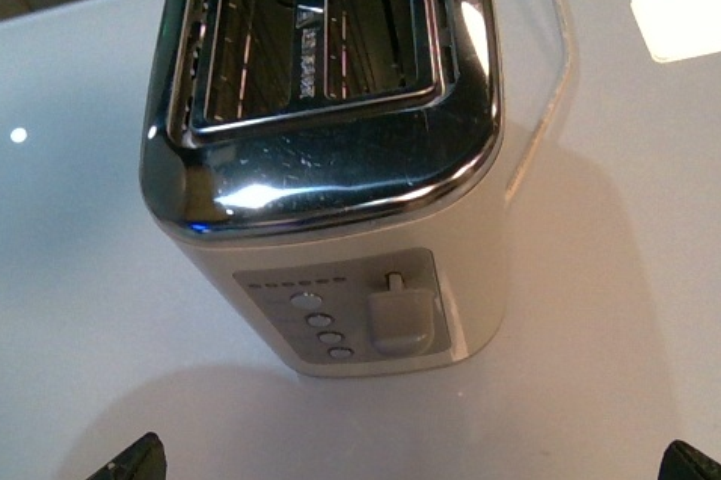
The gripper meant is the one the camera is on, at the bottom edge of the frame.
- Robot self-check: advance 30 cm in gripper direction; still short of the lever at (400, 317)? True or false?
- false
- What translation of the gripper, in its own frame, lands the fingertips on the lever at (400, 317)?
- right: 0.8 cm; down: 5.5 cm; forward: 14.6 cm
